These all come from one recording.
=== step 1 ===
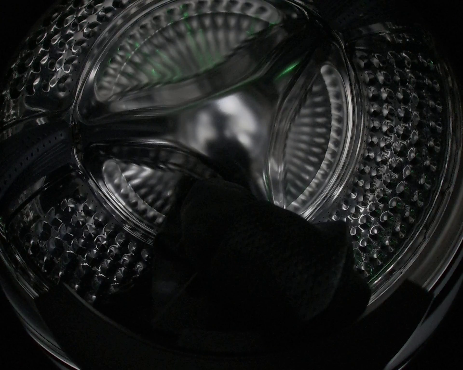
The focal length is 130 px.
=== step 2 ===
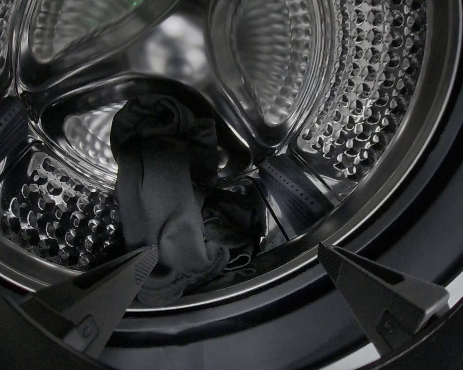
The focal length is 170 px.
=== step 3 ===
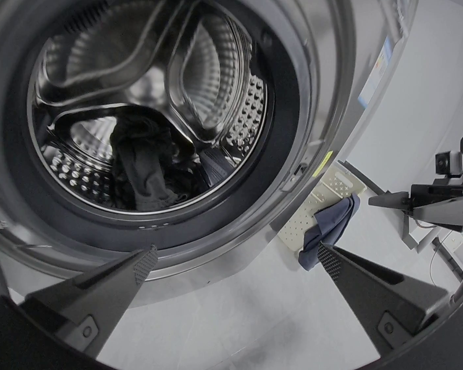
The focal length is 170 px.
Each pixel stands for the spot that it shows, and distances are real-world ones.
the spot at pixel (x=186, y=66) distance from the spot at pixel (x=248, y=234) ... 395mm.
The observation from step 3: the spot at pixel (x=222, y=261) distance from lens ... 402mm.
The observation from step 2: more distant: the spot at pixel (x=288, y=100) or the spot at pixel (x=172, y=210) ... The spot at pixel (x=288, y=100).
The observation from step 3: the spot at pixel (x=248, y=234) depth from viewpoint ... 352mm.
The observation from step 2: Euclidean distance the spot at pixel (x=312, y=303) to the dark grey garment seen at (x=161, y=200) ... 141mm.
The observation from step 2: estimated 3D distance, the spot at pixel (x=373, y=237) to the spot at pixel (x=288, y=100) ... 249mm.
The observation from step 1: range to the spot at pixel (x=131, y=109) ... 113mm.
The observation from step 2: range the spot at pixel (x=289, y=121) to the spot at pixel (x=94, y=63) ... 321mm.
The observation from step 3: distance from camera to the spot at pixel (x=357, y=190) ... 752mm.
